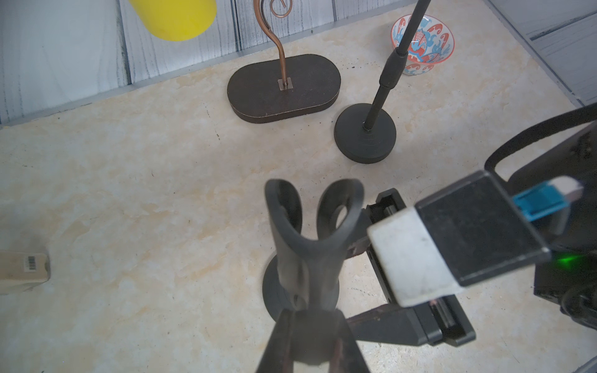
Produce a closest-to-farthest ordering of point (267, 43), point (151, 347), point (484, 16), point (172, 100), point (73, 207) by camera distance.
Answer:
point (151, 347) < point (73, 207) < point (172, 100) < point (267, 43) < point (484, 16)

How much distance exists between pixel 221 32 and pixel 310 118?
0.802 feet

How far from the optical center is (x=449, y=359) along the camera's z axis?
29.8 centimetres

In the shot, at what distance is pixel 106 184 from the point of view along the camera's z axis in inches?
13.92

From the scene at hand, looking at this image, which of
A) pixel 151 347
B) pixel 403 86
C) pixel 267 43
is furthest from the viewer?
pixel 267 43

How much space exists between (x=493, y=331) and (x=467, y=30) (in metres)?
0.585

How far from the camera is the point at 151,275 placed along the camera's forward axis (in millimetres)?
315

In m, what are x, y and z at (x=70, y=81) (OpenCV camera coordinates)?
(-0.408, -0.189, 0.363)

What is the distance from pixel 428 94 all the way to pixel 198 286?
1.760 feet

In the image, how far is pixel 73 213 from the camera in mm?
339

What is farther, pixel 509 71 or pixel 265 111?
pixel 509 71

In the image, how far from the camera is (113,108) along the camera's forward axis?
0.397m

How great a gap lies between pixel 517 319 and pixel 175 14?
57.2 centimetres

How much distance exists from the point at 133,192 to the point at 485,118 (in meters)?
0.665

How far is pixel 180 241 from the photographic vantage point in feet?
1.084

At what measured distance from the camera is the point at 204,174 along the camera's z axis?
36.3cm

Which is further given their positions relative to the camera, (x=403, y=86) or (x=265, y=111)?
(x=403, y=86)

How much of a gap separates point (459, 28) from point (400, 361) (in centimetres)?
65.6

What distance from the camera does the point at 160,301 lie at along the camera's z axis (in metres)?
0.306

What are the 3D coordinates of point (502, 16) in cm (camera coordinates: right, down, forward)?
(48.1, -42.0, 51.3)

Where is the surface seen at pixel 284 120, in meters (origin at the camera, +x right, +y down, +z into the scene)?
(-0.040, -0.138, 0.399)

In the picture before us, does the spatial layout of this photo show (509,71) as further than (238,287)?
Yes

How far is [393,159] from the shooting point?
0.383 metres
